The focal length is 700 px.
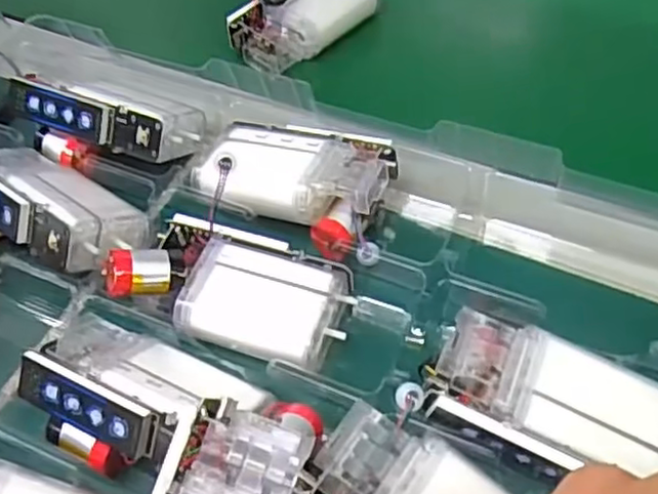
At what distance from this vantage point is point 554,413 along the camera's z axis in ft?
0.720

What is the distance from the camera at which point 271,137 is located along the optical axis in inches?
11.79

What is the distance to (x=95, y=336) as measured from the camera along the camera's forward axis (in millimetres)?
246

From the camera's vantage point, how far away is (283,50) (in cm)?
37.0

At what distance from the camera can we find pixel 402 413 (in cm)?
22.0

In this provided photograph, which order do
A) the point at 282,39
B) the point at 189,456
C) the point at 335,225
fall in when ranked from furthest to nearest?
1. the point at 282,39
2. the point at 335,225
3. the point at 189,456

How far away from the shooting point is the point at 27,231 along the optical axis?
263mm

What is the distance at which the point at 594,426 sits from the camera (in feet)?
0.720

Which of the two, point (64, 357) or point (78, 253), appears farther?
point (78, 253)

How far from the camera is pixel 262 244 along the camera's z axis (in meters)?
0.271

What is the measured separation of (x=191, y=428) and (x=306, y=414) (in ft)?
0.148

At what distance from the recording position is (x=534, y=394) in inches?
8.72

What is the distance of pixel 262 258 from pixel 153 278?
0.137 ft

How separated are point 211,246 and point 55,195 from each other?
0.205 feet

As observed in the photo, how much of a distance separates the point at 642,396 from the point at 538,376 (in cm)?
3.5

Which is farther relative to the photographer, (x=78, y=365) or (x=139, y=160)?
(x=139, y=160)

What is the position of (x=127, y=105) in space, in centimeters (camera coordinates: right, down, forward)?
(-8.4, -5.9, 29.5)

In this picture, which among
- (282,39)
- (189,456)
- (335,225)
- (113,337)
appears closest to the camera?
(189,456)

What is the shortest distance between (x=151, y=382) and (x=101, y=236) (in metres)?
0.067

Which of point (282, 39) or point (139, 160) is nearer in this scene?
point (139, 160)

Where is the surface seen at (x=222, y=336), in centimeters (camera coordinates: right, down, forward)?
(-3.9, 3.3, 25.6)

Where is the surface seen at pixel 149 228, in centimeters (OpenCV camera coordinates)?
(-7.2, -0.8, 28.0)

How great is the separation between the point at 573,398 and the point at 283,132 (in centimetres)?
15.7
